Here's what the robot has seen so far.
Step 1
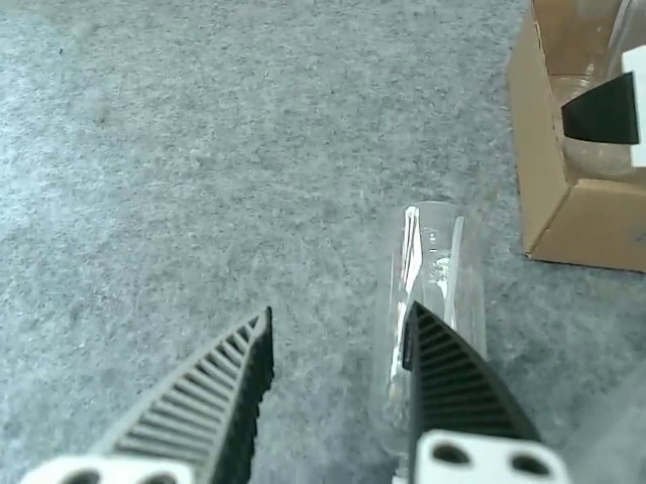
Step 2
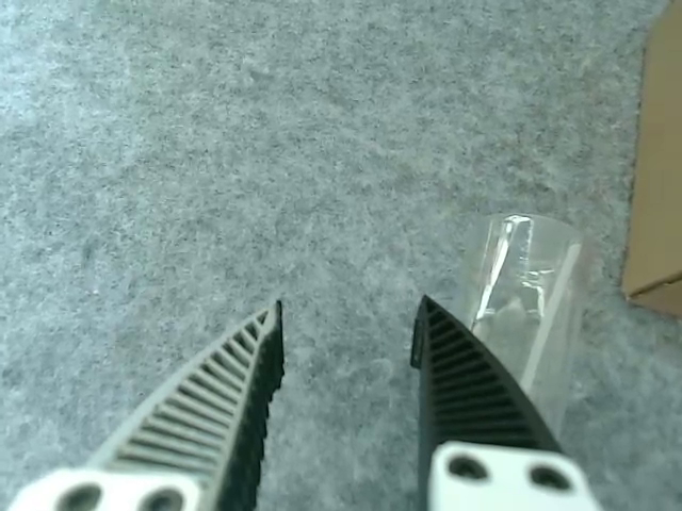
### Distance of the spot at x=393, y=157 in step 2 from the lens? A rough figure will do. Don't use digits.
Twenty centimetres

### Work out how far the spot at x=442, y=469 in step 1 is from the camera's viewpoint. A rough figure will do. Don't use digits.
Seven centimetres

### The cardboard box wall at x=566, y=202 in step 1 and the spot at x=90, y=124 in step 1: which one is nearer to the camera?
The cardboard box wall at x=566, y=202 in step 1

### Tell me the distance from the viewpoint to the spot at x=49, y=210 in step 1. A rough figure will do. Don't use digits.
Twenty-three centimetres

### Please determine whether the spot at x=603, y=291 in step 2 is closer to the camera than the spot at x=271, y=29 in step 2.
Yes

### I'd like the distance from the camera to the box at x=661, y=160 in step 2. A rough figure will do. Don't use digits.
Nineteen centimetres

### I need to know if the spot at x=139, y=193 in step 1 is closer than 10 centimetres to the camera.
No

